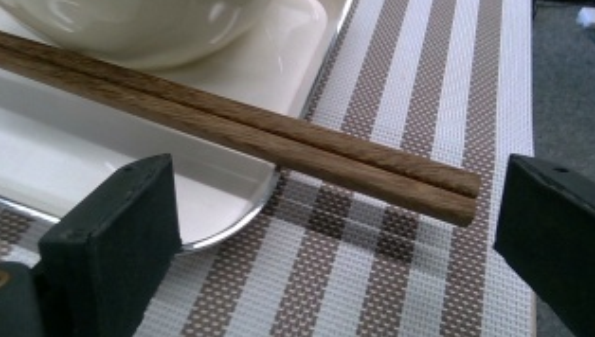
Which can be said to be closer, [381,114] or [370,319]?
[370,319]

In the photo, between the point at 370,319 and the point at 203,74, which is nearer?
the point at 370,319

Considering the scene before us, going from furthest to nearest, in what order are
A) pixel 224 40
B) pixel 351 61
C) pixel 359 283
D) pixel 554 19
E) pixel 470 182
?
pixel 554 19, pixel 351 61, pixel 224 40, pixel 359 283, pixel 470 182

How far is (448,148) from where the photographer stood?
0.498 feet

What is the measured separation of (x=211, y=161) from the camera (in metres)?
0.141

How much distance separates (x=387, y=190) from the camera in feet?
0.361

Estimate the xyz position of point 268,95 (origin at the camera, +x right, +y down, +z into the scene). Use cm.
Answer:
(-1.1, -2.8, 15.7)

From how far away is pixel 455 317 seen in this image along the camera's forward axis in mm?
120

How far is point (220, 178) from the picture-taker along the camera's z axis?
0.137 meters

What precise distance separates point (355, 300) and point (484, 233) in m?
0.049

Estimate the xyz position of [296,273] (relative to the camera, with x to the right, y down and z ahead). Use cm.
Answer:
(0.0, 3.1, 12.4)

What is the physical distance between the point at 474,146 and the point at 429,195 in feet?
0.192

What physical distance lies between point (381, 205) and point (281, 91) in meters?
0.058

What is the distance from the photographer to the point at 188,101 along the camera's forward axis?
0.124 metres

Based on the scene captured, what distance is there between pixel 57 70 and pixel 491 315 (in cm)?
15.3

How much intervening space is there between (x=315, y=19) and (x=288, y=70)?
0.035 meters

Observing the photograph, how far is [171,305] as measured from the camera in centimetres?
11.7

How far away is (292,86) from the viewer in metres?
0.161

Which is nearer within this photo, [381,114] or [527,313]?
[527,313]

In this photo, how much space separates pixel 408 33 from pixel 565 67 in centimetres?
109.0

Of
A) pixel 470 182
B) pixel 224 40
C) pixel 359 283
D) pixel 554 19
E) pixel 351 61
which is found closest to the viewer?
pixel 470 182

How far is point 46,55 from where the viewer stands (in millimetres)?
133

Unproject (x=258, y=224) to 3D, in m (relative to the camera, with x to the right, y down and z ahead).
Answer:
(-0.012, 0.018, 0.132)
